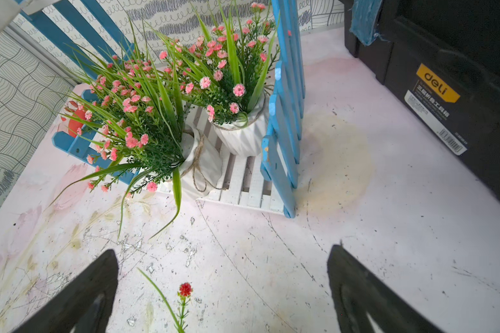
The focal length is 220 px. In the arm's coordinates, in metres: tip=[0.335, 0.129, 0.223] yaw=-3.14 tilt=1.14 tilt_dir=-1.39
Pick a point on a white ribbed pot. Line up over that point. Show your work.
White ribbed pot: pixel (240, 136)
Going straight down, the gripper lands at: (286, 292)
Error right in the image ≈ -0.022 m
Error up in the image ≈ 0.157 m
Image right, in the arm's axes = (cos(yaw), sin(yaw)) = (cos(-3.14), sin(-3.14)) = (-1.000, -0.002)
Image up, in the arm's axes = (-sin(yaw), cos(yaw)) = (0.002, -1.000)
Move = error right × image right + error up × image up = -0.022 × (-1.000, -0.002) + 0.157 × (0.002, -1.000) = (0.022, -0.157) m
New position = tip + move = (0.335, 0.129) + (0.022, -0.157) = (0.357, -0.028) m
Length of the move = √(0.022² + (-0.157)²) = 0.159 m
Lined up before the move (within 0.02 m)? 0.159 ≥ 0.02, so no
